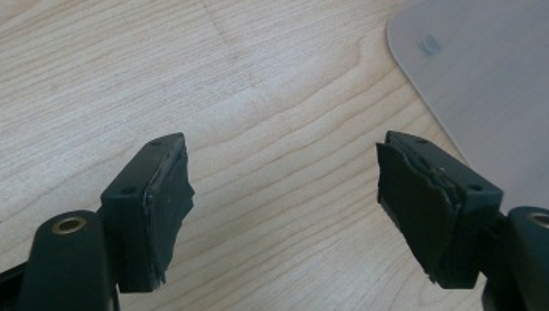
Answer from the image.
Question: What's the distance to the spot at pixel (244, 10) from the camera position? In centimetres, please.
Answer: Maybe 18 centimetres.

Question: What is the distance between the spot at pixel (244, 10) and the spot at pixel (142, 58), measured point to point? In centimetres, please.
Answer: Roughly 6 centimetres.

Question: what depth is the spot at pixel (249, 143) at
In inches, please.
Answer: About 6 inches.

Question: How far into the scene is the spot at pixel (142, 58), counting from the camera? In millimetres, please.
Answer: That's 161 millimetres.

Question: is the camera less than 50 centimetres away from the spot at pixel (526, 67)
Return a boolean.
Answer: true

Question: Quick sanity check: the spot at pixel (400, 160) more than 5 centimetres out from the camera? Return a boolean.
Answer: true

